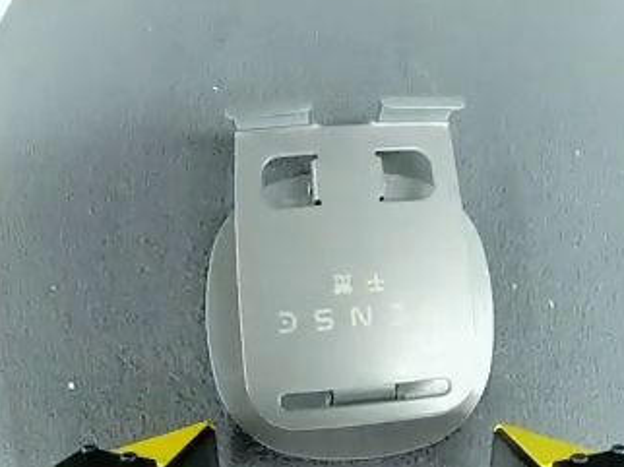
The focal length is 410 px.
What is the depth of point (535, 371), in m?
0.12
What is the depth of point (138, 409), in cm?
10.7
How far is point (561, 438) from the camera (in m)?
0.12
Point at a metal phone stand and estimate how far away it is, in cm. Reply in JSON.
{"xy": [349, 316], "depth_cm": 9.6}
